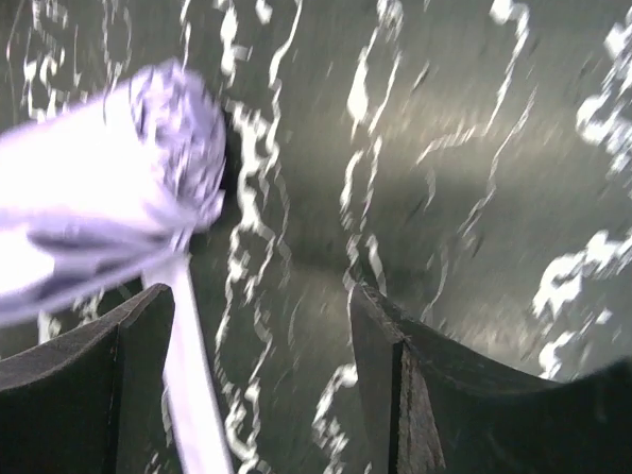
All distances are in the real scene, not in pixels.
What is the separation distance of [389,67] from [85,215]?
0.150 m

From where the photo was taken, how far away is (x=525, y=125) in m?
0.207

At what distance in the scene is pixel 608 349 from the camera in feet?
0.694

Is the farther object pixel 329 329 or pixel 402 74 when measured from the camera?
pixel 329 329

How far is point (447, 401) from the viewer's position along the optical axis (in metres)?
0.065

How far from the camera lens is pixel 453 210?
218 millimetres

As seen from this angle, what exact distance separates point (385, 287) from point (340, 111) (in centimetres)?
8.9

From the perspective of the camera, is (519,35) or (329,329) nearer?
(519,35)

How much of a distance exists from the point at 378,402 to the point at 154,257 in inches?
5.52

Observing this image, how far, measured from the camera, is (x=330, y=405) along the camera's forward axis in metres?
0.244

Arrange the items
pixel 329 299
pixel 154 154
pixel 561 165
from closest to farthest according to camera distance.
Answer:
pixel 154 154, pixel 561 165, pixel 329 299

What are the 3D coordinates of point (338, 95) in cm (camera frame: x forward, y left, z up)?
(22.3, -1.0, 6.8)

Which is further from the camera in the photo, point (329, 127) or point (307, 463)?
point (307, 463)

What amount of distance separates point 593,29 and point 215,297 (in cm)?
21.4

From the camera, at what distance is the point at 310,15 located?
221mm

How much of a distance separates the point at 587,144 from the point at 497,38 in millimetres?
59

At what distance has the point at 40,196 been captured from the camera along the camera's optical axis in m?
0.184

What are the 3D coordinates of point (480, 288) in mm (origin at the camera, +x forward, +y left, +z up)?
(220, -76, -24)

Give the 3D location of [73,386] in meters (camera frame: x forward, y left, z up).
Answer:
(0.074, 0.041, -0.025)

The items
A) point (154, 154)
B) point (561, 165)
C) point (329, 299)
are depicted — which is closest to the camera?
point (154, 154)

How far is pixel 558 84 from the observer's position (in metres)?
0.202

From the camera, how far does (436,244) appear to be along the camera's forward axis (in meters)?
0.222

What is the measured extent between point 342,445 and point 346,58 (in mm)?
197
